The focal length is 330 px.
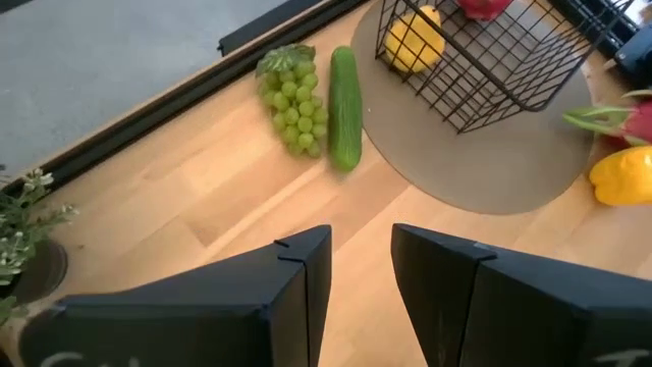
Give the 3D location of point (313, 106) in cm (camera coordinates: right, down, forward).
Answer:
(-1.8, -9.2, 38.0)

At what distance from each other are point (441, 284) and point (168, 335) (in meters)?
0.060

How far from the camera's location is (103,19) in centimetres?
125.6

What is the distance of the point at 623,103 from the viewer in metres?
0.519

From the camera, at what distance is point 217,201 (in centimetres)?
37.0

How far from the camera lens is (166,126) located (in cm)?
38.3

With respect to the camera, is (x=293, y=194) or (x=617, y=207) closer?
(x=293, y=194)

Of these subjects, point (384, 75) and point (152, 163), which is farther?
point (384, 75)

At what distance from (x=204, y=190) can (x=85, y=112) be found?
1.069 meters

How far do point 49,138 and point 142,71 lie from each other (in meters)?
0.379

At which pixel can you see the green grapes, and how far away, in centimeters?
(289, 93), 37.7 centimeters

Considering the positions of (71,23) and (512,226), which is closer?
(512,226)

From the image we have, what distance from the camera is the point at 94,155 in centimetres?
34.7

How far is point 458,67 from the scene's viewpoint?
1.559 ft

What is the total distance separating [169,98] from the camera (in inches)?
15.07

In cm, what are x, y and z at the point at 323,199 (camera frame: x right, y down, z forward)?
(-0.7, 1.5, 39.6)

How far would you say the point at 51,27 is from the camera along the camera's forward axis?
1.205 metres

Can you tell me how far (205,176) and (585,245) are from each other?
0.500m
